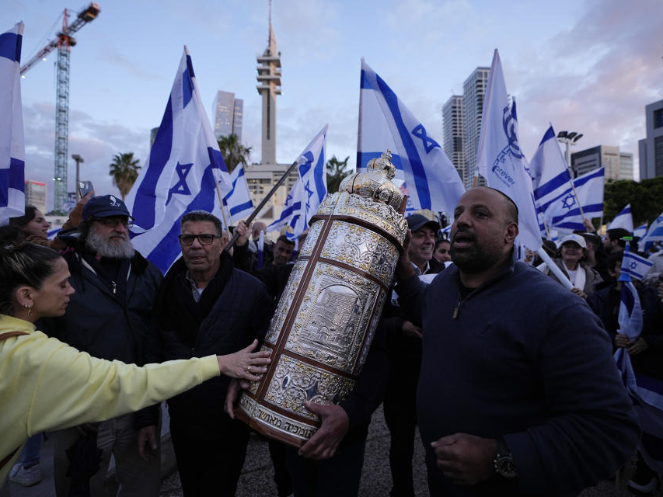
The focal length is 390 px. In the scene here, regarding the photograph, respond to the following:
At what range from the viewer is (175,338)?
2761 mm

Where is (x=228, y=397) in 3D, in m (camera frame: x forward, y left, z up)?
(2.10, 0.56, -0.81)

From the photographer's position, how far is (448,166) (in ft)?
16.1

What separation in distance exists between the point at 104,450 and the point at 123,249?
1.46 meters

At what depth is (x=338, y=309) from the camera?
200 cm

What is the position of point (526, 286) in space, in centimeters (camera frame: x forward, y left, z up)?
(178, -88, -17)

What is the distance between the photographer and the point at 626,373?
3598 millimetres

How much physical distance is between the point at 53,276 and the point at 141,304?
3.18 ft

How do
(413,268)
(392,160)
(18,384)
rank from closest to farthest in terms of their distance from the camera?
1. (18,384)
2. (413,268)
3. (392,160)

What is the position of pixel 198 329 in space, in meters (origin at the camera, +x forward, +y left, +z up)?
(2.68, 0.92, -0.56)

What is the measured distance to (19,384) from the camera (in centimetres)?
168

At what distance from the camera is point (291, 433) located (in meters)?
1.90

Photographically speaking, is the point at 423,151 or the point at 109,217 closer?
the point at 109,217

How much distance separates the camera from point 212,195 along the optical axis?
492 centimetres

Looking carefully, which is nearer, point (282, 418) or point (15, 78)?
point (282, 418)

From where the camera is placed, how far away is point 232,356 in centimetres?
205

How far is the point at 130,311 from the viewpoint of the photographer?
2.86m

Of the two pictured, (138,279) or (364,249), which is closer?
(364,249)

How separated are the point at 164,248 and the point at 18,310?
278 centimetres

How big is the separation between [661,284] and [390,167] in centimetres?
289

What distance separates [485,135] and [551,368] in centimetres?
376

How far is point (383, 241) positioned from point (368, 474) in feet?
9.61

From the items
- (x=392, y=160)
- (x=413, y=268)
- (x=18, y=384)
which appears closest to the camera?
(x=18, y=384)
